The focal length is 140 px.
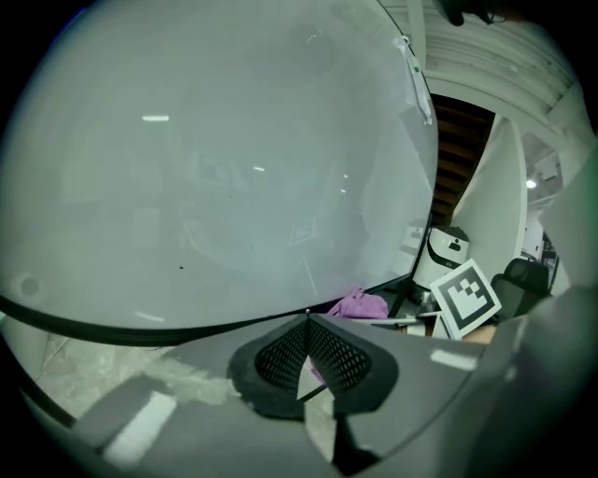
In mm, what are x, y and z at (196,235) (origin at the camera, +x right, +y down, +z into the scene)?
(-138, -10, 158)

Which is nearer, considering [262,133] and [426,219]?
[262,133]

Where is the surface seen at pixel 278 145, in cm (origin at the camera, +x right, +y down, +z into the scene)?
(-3.6, -14.2, 17.9)

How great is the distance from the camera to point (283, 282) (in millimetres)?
245

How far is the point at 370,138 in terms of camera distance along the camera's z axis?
252mm

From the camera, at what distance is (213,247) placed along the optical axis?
17.3 centimetres

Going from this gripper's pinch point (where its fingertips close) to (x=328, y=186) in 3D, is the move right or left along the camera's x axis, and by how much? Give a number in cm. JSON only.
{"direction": "right", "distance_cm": 3.6}

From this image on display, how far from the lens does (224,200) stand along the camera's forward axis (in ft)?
0.54

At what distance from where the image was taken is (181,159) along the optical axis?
0.398 feet

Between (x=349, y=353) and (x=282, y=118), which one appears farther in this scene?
(x=282, y=118)

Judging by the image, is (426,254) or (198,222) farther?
(426,254)

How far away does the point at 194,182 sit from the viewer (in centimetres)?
13.9

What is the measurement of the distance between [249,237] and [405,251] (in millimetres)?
570

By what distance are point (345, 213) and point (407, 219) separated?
0.32m

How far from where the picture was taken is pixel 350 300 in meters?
0.21

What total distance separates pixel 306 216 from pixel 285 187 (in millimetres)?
60

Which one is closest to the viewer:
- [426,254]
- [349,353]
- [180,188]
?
[349,353]

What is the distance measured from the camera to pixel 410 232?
47.3cm

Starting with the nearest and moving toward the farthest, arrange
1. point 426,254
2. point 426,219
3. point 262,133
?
point 262,133 → point 426,219 → point 426,254

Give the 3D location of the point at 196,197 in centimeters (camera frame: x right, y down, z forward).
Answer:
(-13.2, -5.7, 14.6)

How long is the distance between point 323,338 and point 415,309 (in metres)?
1.85

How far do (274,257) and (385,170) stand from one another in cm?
33.6

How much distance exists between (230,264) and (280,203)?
0.383ft

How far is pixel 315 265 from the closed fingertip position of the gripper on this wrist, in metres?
0.16

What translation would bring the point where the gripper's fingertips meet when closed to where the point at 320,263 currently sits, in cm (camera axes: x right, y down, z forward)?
(2.4, -1.3, 16.7)

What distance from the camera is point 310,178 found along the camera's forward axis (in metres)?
0.22

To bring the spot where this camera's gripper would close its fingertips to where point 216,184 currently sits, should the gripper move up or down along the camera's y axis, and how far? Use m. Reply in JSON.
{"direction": "up", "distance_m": 0.128}
